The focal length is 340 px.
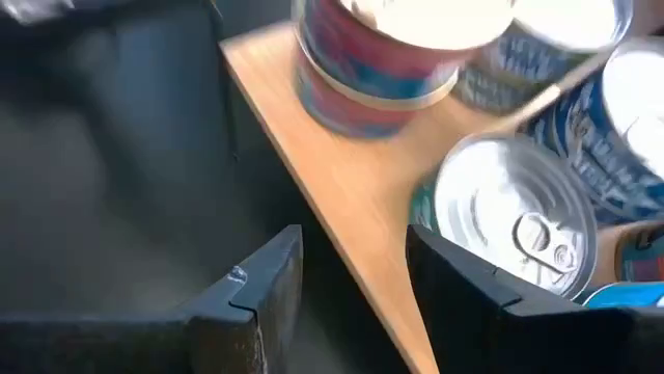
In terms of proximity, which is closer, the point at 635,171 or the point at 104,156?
the point at 635,171

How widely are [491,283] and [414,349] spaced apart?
12.0cm

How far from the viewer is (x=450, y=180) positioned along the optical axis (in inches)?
6.49

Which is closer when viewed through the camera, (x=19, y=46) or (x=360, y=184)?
(x=360, y=184)

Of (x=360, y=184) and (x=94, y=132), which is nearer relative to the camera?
(x=360, y=184)

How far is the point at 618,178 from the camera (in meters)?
0.155

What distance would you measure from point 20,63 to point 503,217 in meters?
0.438

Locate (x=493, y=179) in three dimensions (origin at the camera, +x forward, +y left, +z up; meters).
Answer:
(0.169, -0.081, 0.004)

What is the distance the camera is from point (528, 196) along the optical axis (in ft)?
0.561

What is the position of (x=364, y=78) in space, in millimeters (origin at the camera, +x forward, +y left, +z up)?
(143, -14, 46)

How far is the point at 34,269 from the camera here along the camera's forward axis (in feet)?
0.887

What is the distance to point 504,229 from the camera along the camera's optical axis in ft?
0.529

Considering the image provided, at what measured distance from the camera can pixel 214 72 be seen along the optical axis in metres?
0.361

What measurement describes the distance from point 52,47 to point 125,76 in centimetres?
7.7

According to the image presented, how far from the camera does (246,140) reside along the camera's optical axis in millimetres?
341

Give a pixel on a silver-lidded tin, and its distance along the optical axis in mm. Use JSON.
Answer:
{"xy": [516, 216], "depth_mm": 165}

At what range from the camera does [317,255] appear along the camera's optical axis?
32.0 centimetres

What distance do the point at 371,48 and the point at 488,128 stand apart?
12.5 cm
